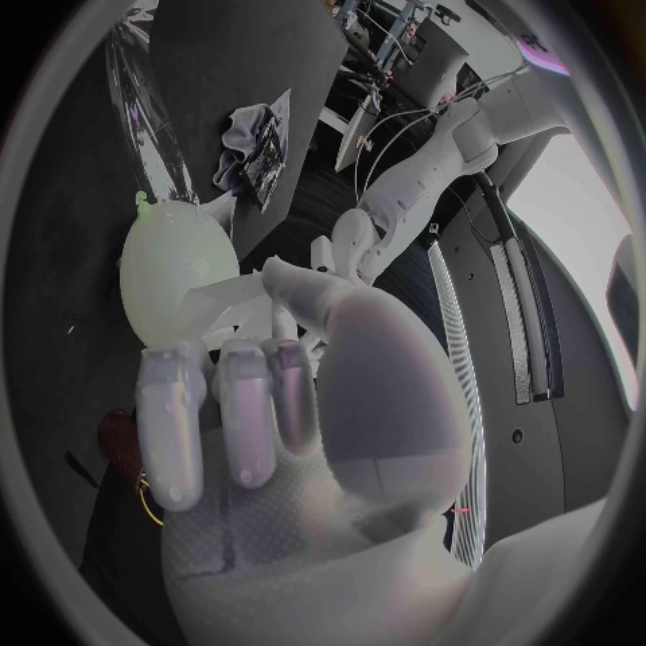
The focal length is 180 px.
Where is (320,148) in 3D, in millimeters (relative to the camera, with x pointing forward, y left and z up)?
(2056, -46, 1910)

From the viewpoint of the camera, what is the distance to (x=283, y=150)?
389mm

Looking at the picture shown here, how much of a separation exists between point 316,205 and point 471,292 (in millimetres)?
1764

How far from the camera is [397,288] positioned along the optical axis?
1577mm

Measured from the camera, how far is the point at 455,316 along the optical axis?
165.0 cm

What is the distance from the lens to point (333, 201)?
5.617 ft

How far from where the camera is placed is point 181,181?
0.628 feet

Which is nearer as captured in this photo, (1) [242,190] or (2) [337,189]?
(1) [242,190]

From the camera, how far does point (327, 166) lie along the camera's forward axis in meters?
2.164

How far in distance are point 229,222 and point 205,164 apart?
0.138 metres

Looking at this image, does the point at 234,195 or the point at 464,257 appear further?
the point at 464,257

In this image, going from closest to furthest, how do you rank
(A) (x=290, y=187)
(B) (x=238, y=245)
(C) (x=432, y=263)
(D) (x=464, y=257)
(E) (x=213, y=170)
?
1. (E) (x=213, y=170)
2. (B) (x=238, y=245)
3. (A) (x=290, y=187)
4. (D) (x=464, y=257)
5. (C) (x=432, y=263)

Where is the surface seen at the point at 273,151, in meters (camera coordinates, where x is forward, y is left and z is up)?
(0.332, 0.098, 0.308)

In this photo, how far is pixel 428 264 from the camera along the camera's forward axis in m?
2.375

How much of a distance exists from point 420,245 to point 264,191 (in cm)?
292.1

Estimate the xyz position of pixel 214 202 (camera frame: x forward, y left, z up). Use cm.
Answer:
(28.1, 19.4, 18.1)

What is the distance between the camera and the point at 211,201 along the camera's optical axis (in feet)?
0.911

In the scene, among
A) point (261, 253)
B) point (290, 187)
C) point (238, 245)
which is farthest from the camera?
point (261, 253)

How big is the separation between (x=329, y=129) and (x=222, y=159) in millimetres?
2441

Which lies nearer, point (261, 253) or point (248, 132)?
point (248, 132)

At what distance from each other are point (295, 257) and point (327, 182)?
128.0cm

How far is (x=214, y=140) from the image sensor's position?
0.206 metres

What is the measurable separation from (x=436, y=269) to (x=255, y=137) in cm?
270.4
